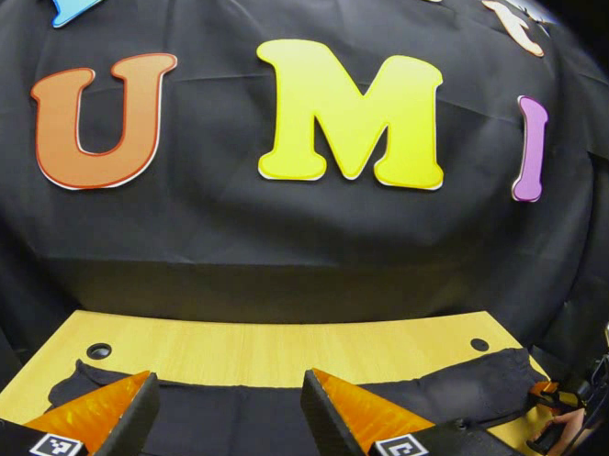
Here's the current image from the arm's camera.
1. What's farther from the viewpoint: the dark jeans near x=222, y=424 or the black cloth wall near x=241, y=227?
the black cloth wall
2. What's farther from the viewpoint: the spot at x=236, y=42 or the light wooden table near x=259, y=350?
the light wooden table near x=259, y=350
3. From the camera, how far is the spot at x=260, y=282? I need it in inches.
21 inches
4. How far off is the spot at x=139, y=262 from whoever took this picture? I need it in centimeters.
48 centimeters
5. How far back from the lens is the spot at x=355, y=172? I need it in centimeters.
50 centimeters
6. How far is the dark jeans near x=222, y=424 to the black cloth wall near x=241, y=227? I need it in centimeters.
36 centimeters
